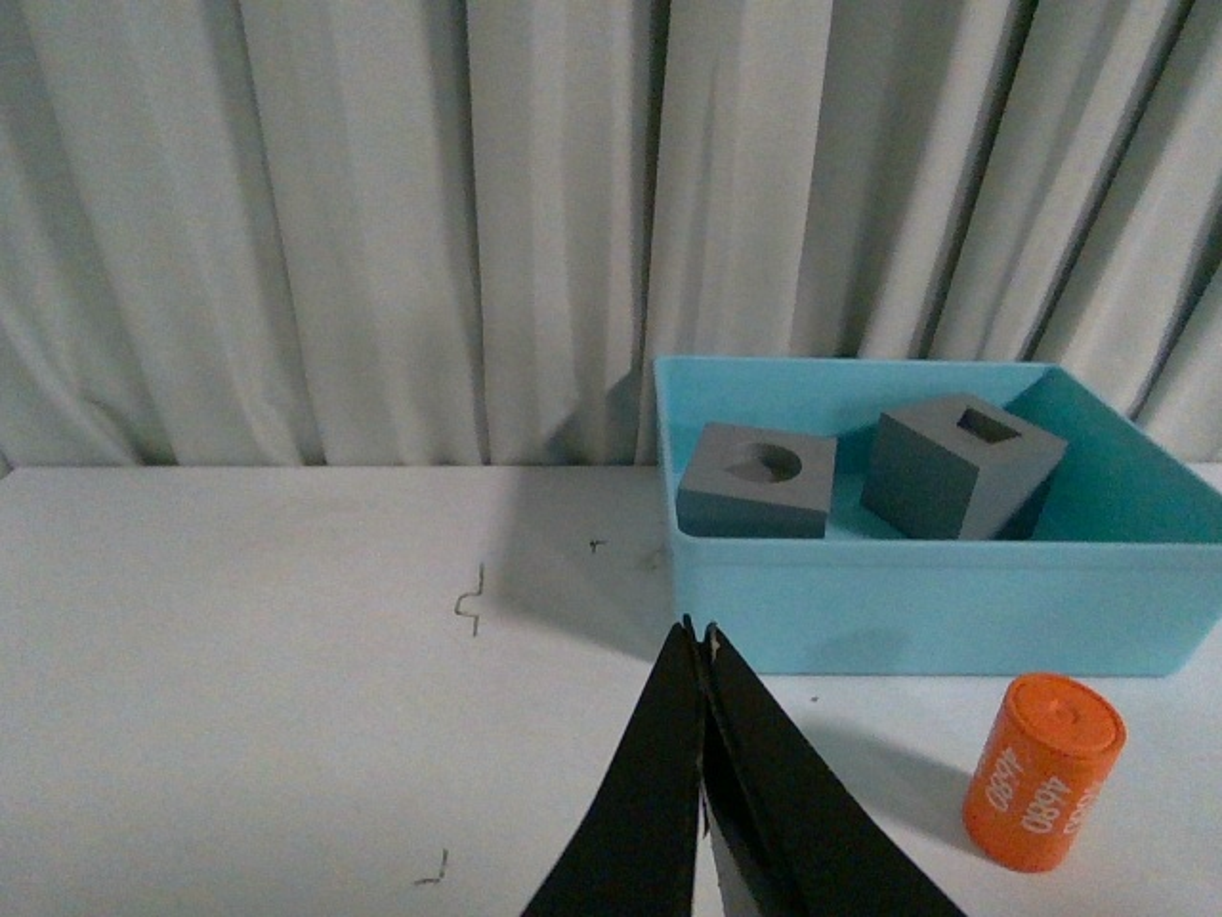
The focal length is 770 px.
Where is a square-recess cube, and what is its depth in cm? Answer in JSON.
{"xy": [753, 482], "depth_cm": 47.9}
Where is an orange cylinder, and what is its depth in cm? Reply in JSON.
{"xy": [1058, 736], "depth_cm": 30.6}
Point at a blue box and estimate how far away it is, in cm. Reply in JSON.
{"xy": [978, 621], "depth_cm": 41.2}
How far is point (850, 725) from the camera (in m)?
0.412
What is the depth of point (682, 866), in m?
0.062
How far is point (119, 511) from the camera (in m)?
0.576
